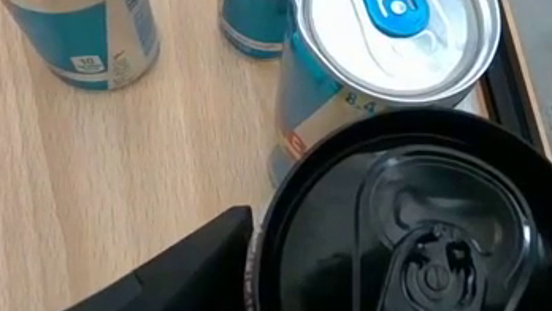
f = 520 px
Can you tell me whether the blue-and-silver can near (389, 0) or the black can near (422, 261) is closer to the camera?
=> The black can
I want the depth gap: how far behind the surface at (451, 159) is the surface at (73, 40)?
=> 0.127m
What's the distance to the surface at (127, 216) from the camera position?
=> 0.237m
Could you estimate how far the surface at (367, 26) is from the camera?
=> 0.121m
